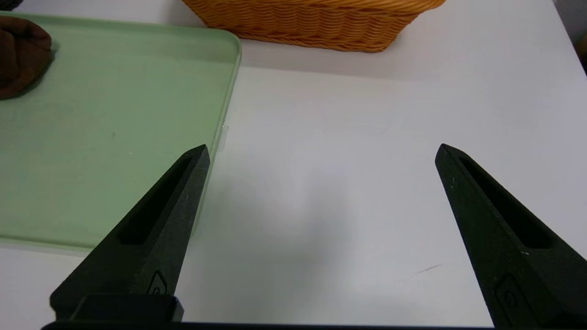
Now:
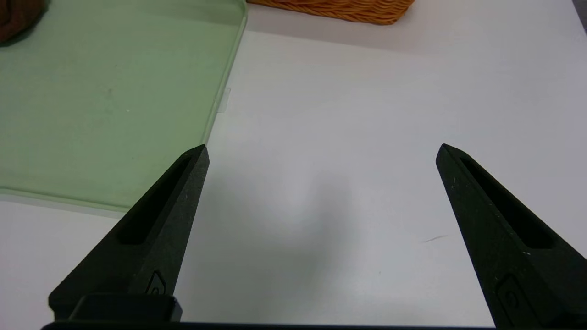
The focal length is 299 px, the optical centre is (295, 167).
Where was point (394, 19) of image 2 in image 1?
[384, 47]
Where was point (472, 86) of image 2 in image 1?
[464, 109]
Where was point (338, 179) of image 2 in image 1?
[336, 213]
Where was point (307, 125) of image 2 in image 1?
[303, 159]
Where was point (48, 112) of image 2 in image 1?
[57, 160]
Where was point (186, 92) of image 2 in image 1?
[187, 133]
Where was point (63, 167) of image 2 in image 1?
[73, 214]
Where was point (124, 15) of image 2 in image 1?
[125, 59]
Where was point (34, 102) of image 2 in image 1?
[43, 151]
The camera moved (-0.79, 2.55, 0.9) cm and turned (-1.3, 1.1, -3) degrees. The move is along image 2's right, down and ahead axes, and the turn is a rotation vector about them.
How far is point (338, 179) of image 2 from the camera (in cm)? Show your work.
In image 1: (336, 213)
Lens distortion: small
Corrected for the turn = (336, 213) rotated by (1.3, -1.1, 3) degrees = (328, 208)
Shift in y = 208 - 179 = 29 px
Pixels from centre = 208 - 167 = 41 px
Depth = (focal length * move down - pixels from centre * move ahead) / shift = (299 * 2.55 - 41 * 0.9) / 29 = (762.45 - 36.9) / 29 = 725.55 / 29 = 25.0 cm
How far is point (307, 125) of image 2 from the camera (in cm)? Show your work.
In image 1: (303, 159)
Lens distortion: small
Corrected for the turn = (303, 159) rotated by (1.3, -1.1, 3) degrees = (298, 152)
Shift in y = 152 - 125 = 27 px
Pixels from centre = 152 - 167 = -15 px
Depth = (focal length * move down - pixels from centre * move ahead) / shift = (299 * 2.55 - (-15) * 0.9) / 27 = (762.45 - (-13.5)) / 27 = 775.95 / 27 = 28.7 cm
